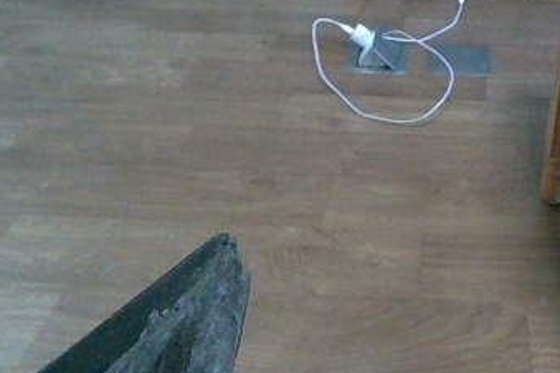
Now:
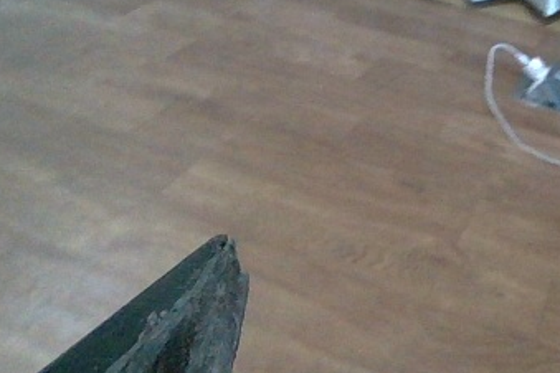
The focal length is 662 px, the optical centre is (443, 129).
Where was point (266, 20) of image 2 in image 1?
[63, 46]
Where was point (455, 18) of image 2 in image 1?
[271, 2]
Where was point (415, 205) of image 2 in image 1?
[270, 200]
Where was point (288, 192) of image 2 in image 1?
[130, 222]
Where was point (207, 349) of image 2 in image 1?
on the gripper
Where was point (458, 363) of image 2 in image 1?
[348, 343]
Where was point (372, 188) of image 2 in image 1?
[221, 195]
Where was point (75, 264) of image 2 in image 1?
out of view
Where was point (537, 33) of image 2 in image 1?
out of view
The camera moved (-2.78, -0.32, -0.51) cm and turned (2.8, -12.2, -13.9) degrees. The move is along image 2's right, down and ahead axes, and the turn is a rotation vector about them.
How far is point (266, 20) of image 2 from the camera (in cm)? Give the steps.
Same point in image 1: (63, 46)
Lens distortion: small
With the camera's turn undone = (63, 46) rotated by (-2.8, 12.2, 13.9) degrees = (257, 20)
Parallax in x = 257 - 266 = -9 px, too small to triangulate
Depth: about 157.7 cm
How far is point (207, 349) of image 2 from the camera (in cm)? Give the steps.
Same point in image 1: it moves with the camera, so can't triangulate
Depth: about 8.8 cm
